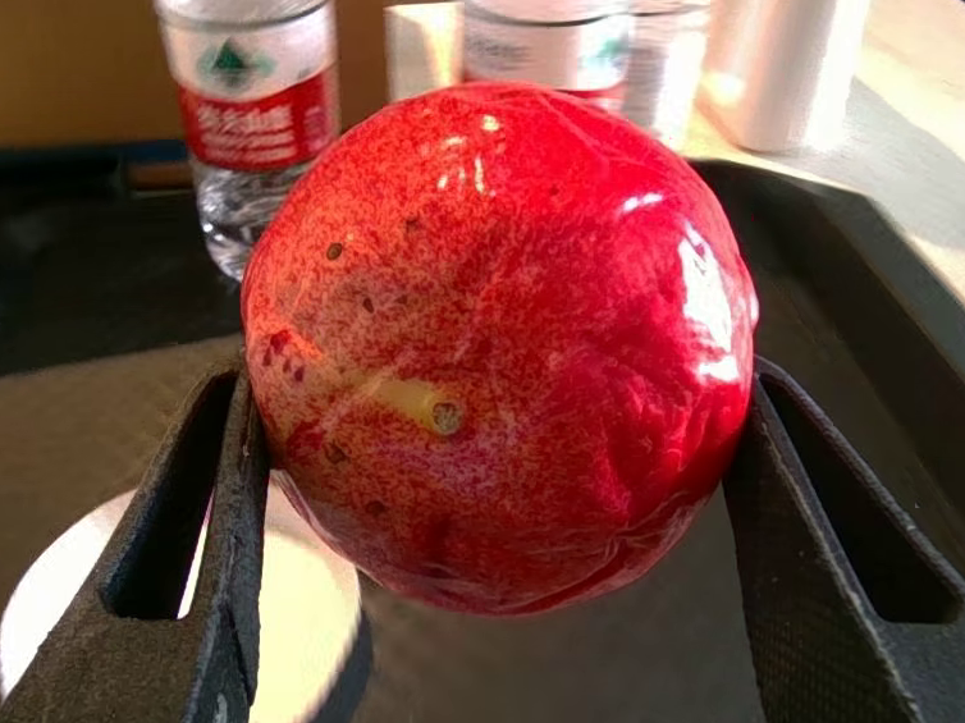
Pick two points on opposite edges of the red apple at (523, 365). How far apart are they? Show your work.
Actual span ~ 6.1 cm
Endpoints: (286, 201), (709, 493)
Apparent span = sqrt((709 - 286)**2 + (493 - 201)**2) = 514 px
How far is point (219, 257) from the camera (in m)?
0.378
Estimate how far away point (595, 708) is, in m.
0.238
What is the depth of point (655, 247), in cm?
8.6
